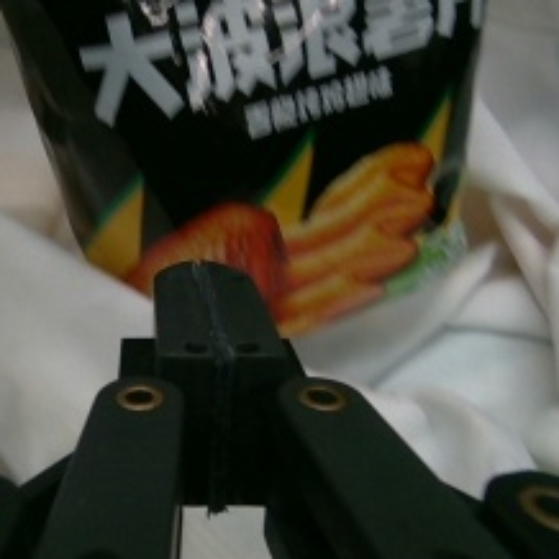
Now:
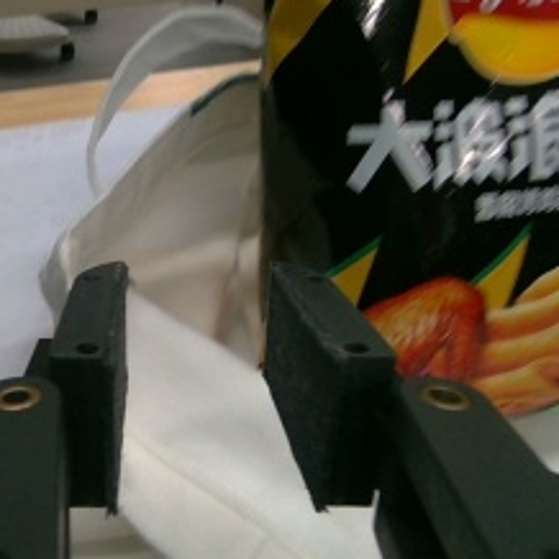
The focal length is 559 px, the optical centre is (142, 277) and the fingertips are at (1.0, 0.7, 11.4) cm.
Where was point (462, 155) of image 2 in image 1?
[221, 63]
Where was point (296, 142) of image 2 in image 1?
[39, 72]
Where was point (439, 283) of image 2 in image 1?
[219, 210]
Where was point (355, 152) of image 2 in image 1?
[94, 80]
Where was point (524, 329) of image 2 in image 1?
[325, 239]
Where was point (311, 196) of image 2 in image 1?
[70, 132]
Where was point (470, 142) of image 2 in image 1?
[227, 46]
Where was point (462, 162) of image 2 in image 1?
[223, 73]
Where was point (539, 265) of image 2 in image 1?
[330, 169]
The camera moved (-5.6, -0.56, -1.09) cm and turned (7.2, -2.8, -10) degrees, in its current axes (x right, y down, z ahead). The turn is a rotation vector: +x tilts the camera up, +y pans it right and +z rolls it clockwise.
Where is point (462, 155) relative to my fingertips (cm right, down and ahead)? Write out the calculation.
Match in image 1: (221, 63)
Lens distortion: small
Without the rotation = (221, 63) rotated by (-7.2, 2.8, 10) degrees = (275, 157)
Disparity in x = 275 - 462 = -187 px
Pixels from centre = 275 - 142 = 133 px
Depth = (focal length * move right - pixels from centre * move ahead) / disparity = (559 * (-5.6) - 133 * (-1.09)) / (-187) = (-3130.4 - (-144.97)) / (-187) = -2985.43 / (-187) = 16.0 cm
Right of the camera = (x - centre x) * depth / focal length = (462 - 142) * 16.0 / 559 = 9.2 cm
Down from the camera = (y - centre y) * depth / focal length = (155 - 277) * 16.0 / 559 = -3.5 cm
Offset = (right, down, depth) - fingertips = (9.2, -3.5, 16.0) - (1.0, 0.7, 11.4) = (8.2, -4.2, 4.6) cm
Between the fingers? no
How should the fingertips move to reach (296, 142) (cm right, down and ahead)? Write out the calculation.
Match in image 1: (39, 72)
Lens distortion: small
Without the rotation = (39, 72) rotated by (-7.2, 2.8, 10) degrees = (100, 138)
Disparity in x = 100 - 296 = -196 px
Pixels from centre = 100 - 142 = -42 px
Depth = (focal length * move right - pixels from centre * move ahead) / disparity = (559 * (-5.6) - (-42) * (-1.09)) / (-196) = (-3130.4 - 45.78) / (-196) = -3176.18 / (-196) = 16.2 cm
Right of the camera = (x - centre x) * depth / focal length = (296 - 142) * 16.2 / 559 = 4.5 cm
Down from the camera = (y - centre y) * depth / focal length = (142 - 277) * 16.2 / 559 = -3.9 cm
Offset = (right, down, depth) - fingertips = (4.5, -3.9, 16.2) - (1.0, 0.7, 11.4) = (3.5, -4.6, 4.8) cm
Between the fingers? no
